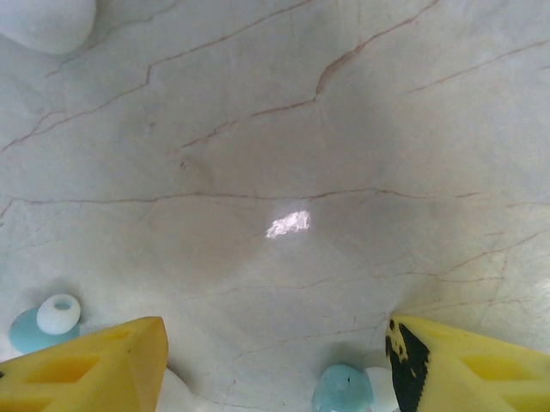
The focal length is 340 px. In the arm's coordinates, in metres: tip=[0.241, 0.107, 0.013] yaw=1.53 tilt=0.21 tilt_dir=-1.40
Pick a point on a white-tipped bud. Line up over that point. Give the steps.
White-tipped bud: pixel (47, 322)
Where the gripper would land: (280, 318)
Offset right in the image ≈ -0.072 m
Offset up in the image ≈ -0.005 m
Image right, in the arm's axes = (cos(yaw), sin(yaw)) = (cos(1.53), sin(1.53)) = (0.041, 0.999)
Image up, in the arm's axes = (-sin(yaw), cos(yaw)) = (-0.999, 0.041)
Move = offset right × image right + offset up × image up = -0.072 × (0.041, 0.999) + (-0.005) × (-0.999, 0.041) = (0.002, -0.072) m
New position = tip + move = (0.241, 0.107) + (0.002, -0.072) = (0.243, 0.035) m
Length of the move = √(0.002² + (-0.072)²) = 0.072 m
Lined up before the move (within 0.02 m)? 0.072 ≥ 0.02, so no
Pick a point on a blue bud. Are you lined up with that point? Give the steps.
Blue bud: pixel (343, 390)
Where the gripper would land: (280, 318)
Offset right in the image ≈ 0.020 m
Offset up in the image ≈ -0.016 m
Image right, in the arm's axes = (cos(yaw), sin(yaw)) = (cos(1.53), sin(1.53)) = (0.041, 0.999)
Image up, in the arm's axes = (-sin(yaw), cos(yaw)) = (-0.999, 0.041)
Move = offset right × image right + offset up × image up = 0.020 × (0.041, 0.999) + (-0.016) × (-0.999, 0.041) = (0.017, 0.019) m
New position = tip + move = (0.241, 0.107) + (0.017, 0.019) = (0.258, 0.126) m
Length of the move = √(0.017² + 0.019²) = 0.025 m
Lined up (within 0.02 m)? 0.025 ≥ 0.02, so no
